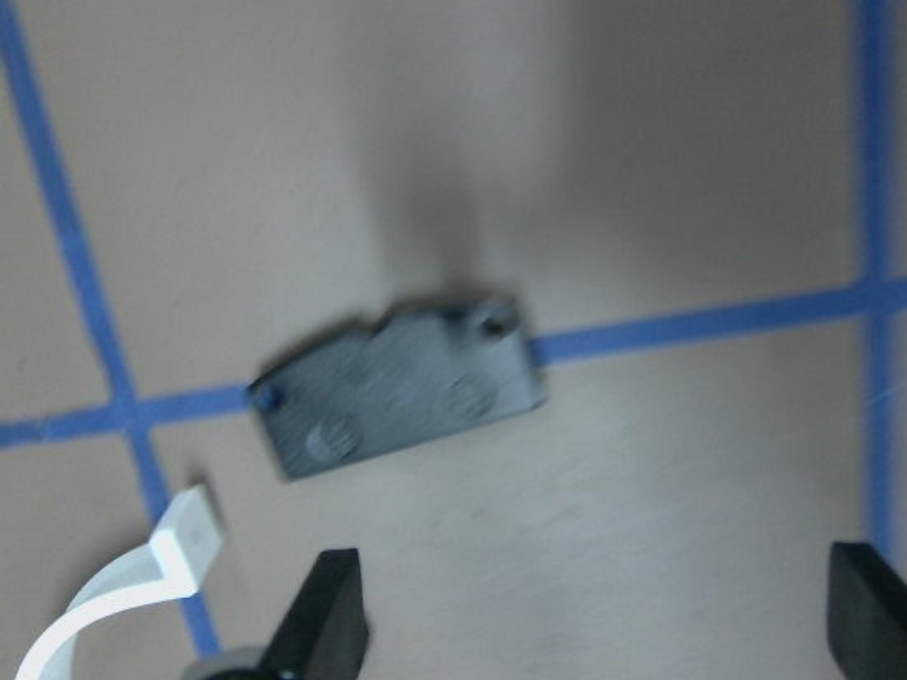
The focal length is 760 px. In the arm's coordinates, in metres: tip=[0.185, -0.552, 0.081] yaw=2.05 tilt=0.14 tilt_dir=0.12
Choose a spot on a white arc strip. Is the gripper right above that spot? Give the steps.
White arc strip: pixel (167, 568)
Spot straight below the gripper: (584, 399)
Error right in the image ≈ -0.134 m
Error up in the image ≈ -0.048 m
Image right, in the arm's axes = (cos(yaw), sin(yaw)) = (cos(2.05), sin(2.05)) = (-0.461, 0.887)
Image up, in the arm's axes = (-sin(yaw), cos(yaw)) = (-0.887, -0.461)
Move = error right · image right + error up · image up = -0.134 · (-0.461, 0.887) + (-0.048) · (-0.887, -0.461) = (0.104, -0.097) m
Goal = tip + move = (0.185, -0.552) + (0.104, -0.097) = (0.289, -0.649) m
Distance to move = √(0.104² + (-0.097)²) = 0.142 m
Lined up (within 0.02 m)? 0.142 ≥ 0.02, so no
